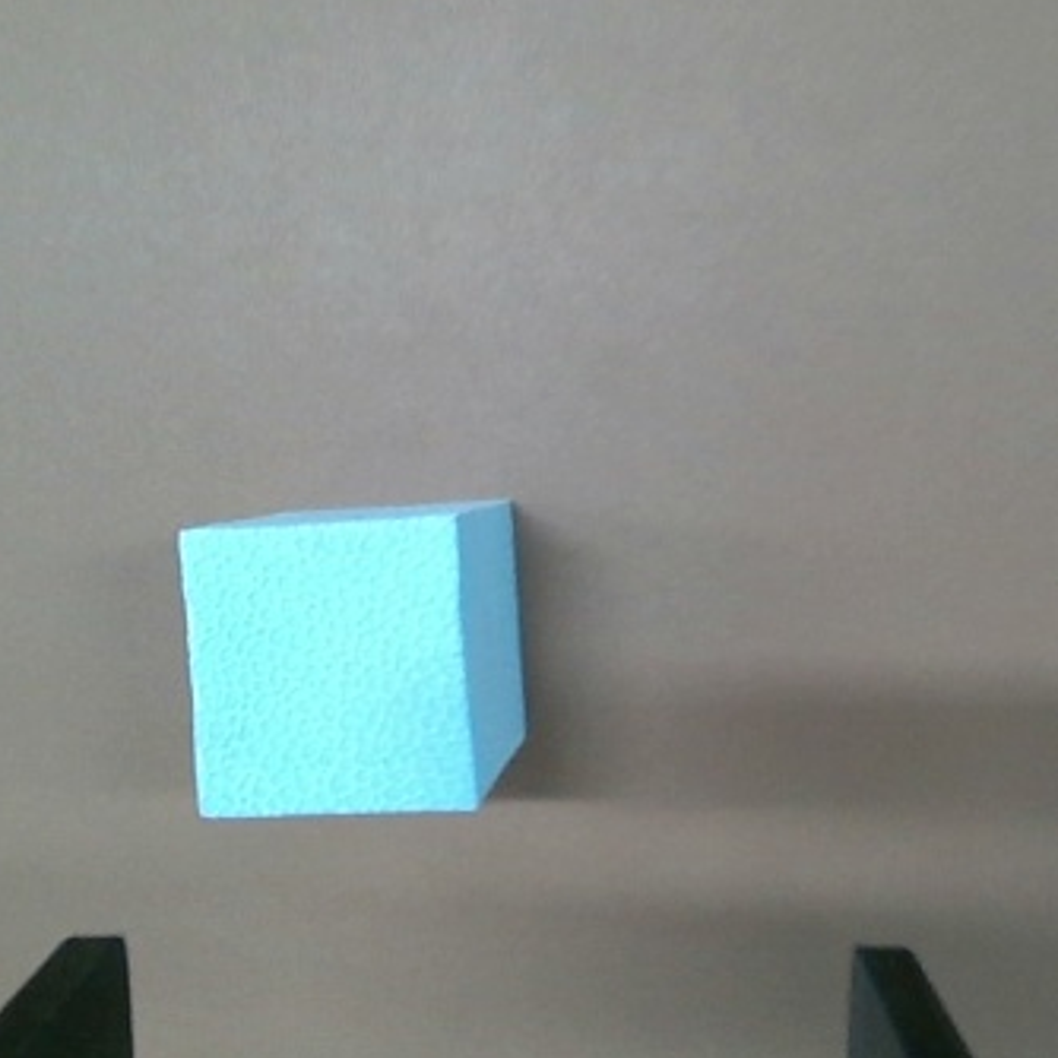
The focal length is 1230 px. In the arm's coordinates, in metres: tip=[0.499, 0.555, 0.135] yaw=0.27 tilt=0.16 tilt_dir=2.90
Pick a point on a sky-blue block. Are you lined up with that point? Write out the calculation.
Sky-blue block: at (353, 631)
Spot straight below the gripper: (610, 741)
Gap right in the image ≈ -0.045 m
Gap up in the image ≈ 0.035 m
Image right, in the arm's axes = (cos(yaw), sin(yaw)) = (cos(0.27), sin(0.27)) = (0.964, 0.267)
Image up, in the arm's axes = (-sin(yaw), cos(yaw)) = (-0.267, 0.964)
Move = gap right × image right + gap up × image up = -0.045 × (0.964, 0.267) + 0.035 × (-0.267, 0.964) = (-0.053, 0.022) m
New position = tip + move = (0.499, 0.555) + (-0.053, 0.022) = (0.446, 0.577) m
Length of the move = √((-0.053)² + 0.022²) = 0.057 m
Lined up (within 0.02 m)? 0.057 ≥ 0.02, so no
